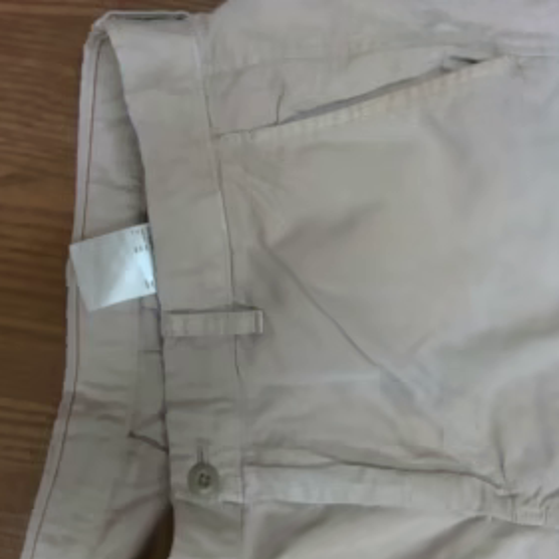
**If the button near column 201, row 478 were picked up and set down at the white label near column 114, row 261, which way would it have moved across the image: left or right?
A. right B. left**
B. left

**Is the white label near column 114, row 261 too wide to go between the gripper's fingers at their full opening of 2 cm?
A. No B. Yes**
B. Yes

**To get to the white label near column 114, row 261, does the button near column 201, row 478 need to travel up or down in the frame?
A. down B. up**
B. up

